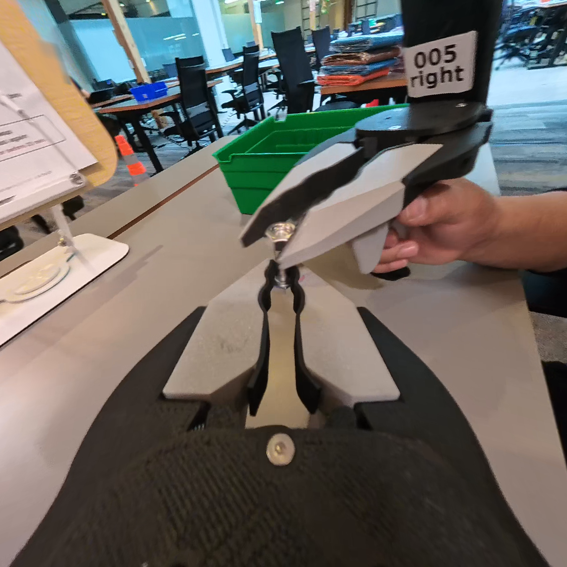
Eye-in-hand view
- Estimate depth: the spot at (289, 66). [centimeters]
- approx. 183.3 cm
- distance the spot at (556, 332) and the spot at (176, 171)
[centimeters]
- approx. 148.2 cm
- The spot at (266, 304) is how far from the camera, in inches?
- approx. 4.4 in
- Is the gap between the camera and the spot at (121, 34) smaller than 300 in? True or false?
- true
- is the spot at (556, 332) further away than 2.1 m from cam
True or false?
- false
